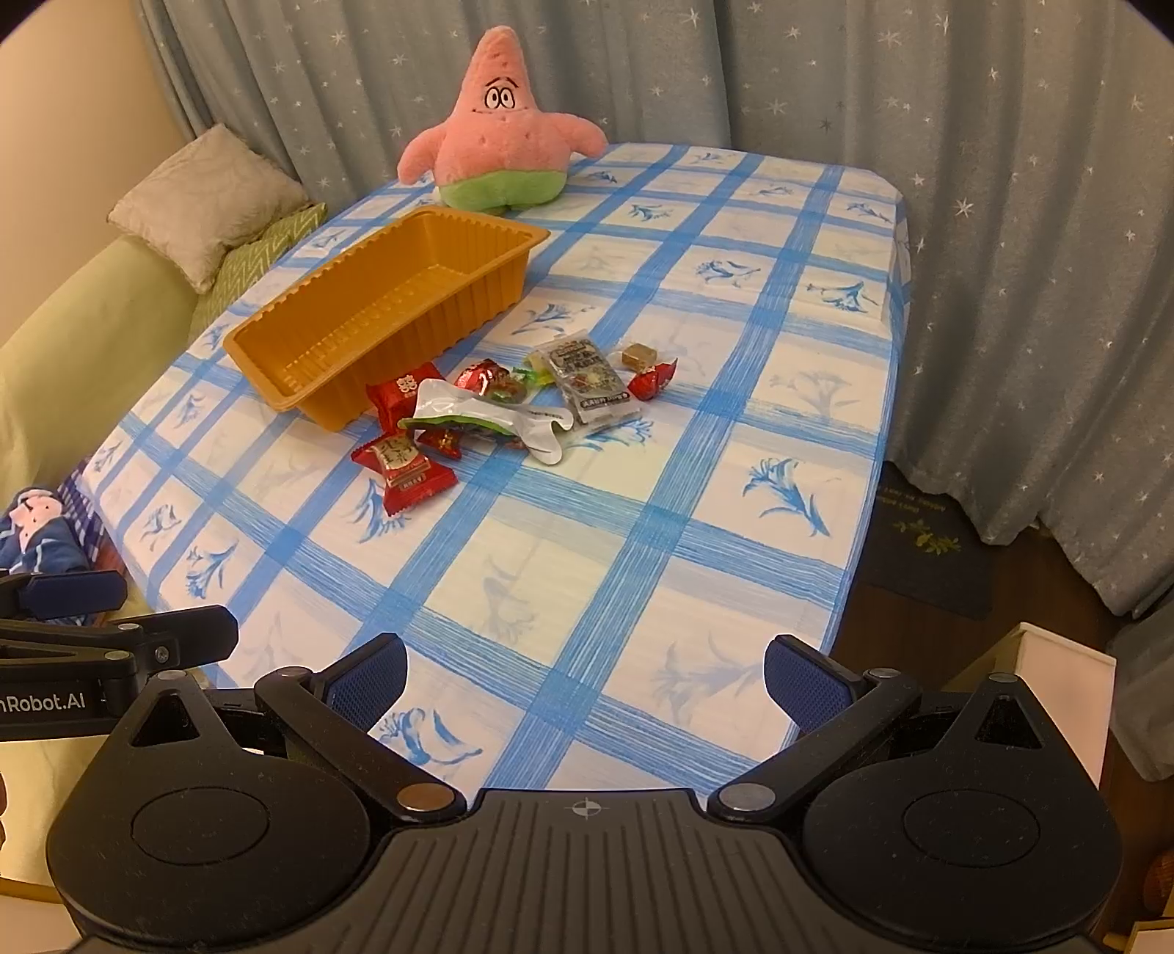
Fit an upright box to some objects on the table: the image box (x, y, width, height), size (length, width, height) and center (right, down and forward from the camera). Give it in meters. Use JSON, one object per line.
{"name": "red snack packet", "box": [351, 430, 106, 85], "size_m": [0.058, 0.051, 0.029], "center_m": [-0.124, -0.008, 0.357]}
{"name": "red snack packet", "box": [627, 360, 50, 41], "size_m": [0.034, 0.015, 0.022], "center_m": [0.047, -0.062, 0.371]}

